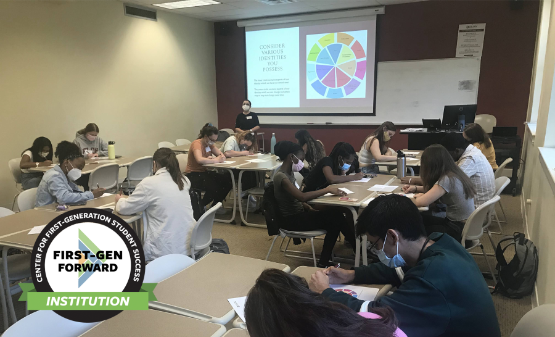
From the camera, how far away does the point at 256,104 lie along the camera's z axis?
29.0 feet

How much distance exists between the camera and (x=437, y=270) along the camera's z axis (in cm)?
134

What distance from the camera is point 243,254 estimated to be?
3.93 metres

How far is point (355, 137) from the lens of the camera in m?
8.04

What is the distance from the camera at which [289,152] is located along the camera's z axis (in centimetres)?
338

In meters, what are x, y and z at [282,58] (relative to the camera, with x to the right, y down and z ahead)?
(0.10, -2.41, 8.30)

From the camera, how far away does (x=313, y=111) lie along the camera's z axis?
27.2ft

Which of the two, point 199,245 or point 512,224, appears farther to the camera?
point 512,224

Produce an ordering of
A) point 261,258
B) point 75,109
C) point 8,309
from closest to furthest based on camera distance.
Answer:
point 8,309 → point 261,258 → point 75,109

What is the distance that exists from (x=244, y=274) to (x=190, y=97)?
23.8ft

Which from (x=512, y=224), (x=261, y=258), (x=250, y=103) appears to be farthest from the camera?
(x=250, y=103)

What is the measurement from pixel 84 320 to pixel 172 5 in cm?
706

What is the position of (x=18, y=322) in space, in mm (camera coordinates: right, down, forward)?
(-888, 527, 1300)

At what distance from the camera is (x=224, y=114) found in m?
9.29

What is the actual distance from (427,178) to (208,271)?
6.42ft

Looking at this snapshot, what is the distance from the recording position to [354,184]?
12.3 ft

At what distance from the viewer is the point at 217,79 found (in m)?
9.21

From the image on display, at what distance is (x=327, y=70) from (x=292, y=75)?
80 cm

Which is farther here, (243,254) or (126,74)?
(126,74)

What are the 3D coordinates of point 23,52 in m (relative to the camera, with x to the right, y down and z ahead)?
(-3.65, -1.67, 5.46)

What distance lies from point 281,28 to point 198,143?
14.1 ft

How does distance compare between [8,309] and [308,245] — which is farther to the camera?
[308,245]

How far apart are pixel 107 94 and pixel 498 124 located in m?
7.01
